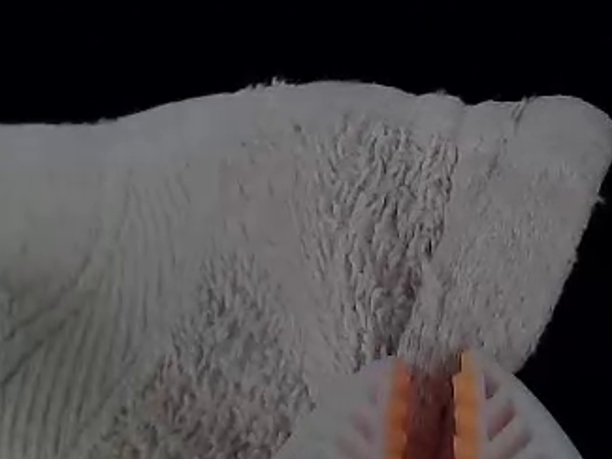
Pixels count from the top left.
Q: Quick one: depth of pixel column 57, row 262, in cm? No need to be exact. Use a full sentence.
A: From the lens, pixel column 57, row 262 is about 16 centimeters away.
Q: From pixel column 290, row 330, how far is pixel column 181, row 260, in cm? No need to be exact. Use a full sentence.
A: In the real scene, pixel column 290, row 330 and pixel column 181, row 260 are separated by 2 centimeters, point to point.
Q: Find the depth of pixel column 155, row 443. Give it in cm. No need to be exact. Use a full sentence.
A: The z-distance from the camera to pixel column 155, row 443 is 15 centimeters.
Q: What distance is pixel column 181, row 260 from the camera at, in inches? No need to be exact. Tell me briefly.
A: Pixel column 181, row 260 is at a depth of 6 inches.
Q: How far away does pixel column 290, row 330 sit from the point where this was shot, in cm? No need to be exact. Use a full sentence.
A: From the lens, pixel column 290, row 330 is about 15 centimeters away.
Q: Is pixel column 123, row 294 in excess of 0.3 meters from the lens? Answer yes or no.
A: No
